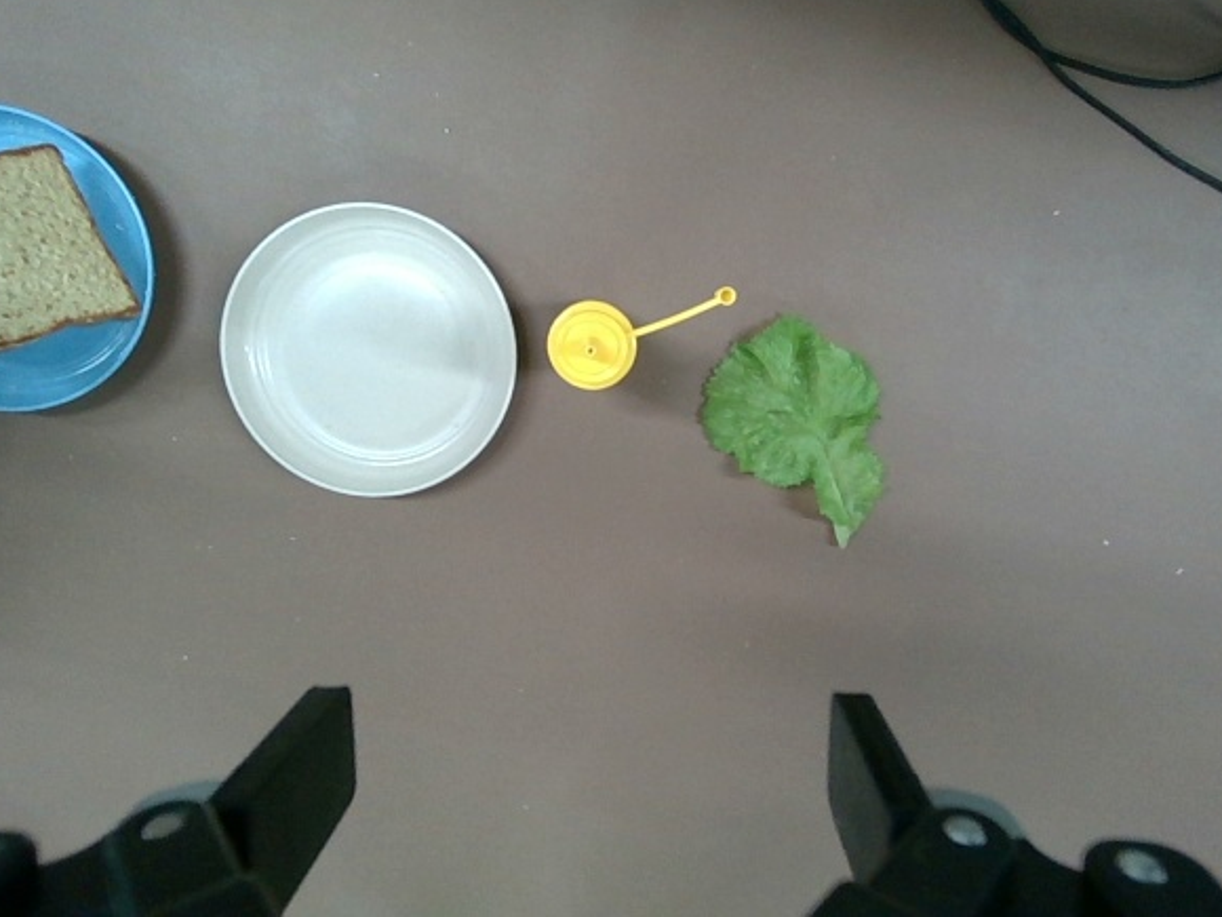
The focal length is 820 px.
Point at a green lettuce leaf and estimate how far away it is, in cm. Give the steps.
Location: (789, 399)
Edges: (726, 356), (883, 477)
Apparent span = sqrt((883 - 726)**2 + (477 - 356)**2) = 198 px
Physical span ~ 14.4 cm
Distance = focal length * physical span / apparent span = 820 * 14.4 / 198 = 59.6 cm
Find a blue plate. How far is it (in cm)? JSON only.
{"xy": [60, 367], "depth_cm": 55.7}
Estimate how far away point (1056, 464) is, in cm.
60.6
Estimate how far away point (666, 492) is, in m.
0.60
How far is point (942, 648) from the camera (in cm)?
62.4
